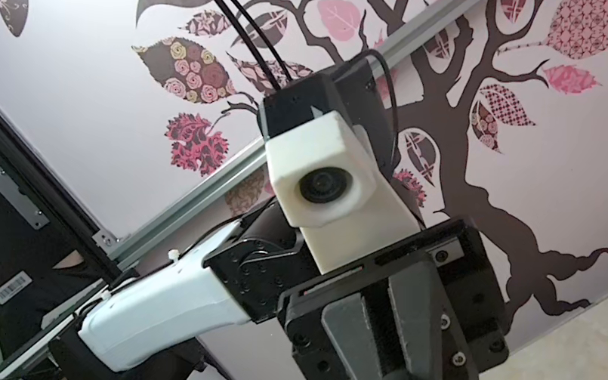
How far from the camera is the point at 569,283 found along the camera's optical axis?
2.379ft

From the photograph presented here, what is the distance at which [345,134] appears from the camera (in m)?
0.180

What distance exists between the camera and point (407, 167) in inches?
28.14

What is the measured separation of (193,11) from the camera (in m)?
0.700

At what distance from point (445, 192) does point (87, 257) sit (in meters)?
0.517

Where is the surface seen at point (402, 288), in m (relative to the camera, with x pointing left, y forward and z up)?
(-0.042, 0.204, -0.038)

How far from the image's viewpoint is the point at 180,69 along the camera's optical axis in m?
0.724

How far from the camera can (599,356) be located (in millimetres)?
580

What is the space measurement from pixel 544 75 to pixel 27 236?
821 millimetres

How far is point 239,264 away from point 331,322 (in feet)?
0.474

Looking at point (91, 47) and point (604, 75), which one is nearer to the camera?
point (604, 75)

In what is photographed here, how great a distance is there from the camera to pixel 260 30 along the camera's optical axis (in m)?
0.689

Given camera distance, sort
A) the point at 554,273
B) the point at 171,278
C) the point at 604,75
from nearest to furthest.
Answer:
the point at 171,278 < the point at 604,75 < the point at 554,273

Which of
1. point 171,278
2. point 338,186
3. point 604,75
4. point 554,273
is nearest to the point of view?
point 338,186

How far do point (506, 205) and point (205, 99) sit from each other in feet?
1.463

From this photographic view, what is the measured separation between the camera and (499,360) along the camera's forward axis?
8.93 inches

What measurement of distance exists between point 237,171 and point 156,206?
14.0cm

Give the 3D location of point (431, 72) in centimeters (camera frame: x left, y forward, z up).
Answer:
(-17.6, 67.3, 15.0)

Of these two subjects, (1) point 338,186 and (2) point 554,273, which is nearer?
(1) point 338,186

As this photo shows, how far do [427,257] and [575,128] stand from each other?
56.5cm

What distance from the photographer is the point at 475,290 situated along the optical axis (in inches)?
8.89

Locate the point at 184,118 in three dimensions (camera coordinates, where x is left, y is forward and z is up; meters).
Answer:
(0.153, 0.742, 0.089)
